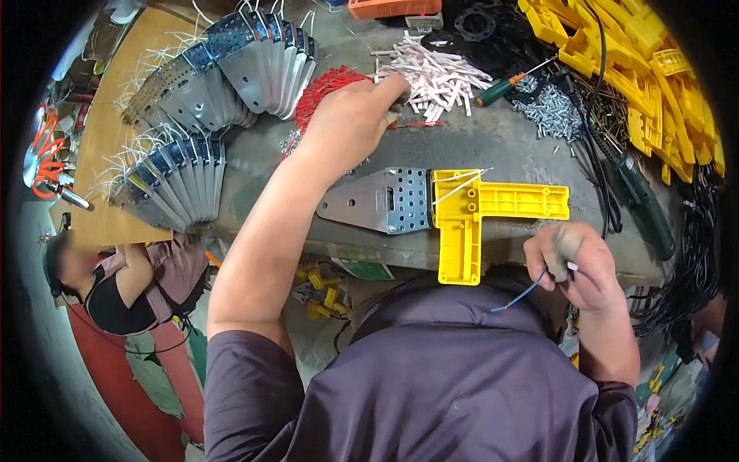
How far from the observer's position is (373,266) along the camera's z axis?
1.054 ft

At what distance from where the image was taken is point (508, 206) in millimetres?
210

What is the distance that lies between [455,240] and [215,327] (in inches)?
11.14

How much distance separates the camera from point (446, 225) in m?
0.25

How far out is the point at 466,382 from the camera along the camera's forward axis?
157mm

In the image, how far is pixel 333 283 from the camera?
1095 mm

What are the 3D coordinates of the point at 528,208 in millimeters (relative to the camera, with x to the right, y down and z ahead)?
(158, -33, 202)

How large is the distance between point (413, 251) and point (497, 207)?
0.342 feet

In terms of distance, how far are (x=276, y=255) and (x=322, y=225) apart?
0.254 ft

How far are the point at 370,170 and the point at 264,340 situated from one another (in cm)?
22.8

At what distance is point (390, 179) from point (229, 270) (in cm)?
19.9

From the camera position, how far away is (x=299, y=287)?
116.9 cm

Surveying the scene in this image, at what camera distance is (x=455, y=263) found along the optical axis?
0.24 m

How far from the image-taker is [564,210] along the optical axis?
18.2cm

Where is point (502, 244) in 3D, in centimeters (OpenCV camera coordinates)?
(14.2, 0.4, 23.4)

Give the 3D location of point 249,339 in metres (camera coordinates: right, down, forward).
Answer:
(-0.129, 0.103, 0.205)

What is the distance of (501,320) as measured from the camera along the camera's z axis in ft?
0.83
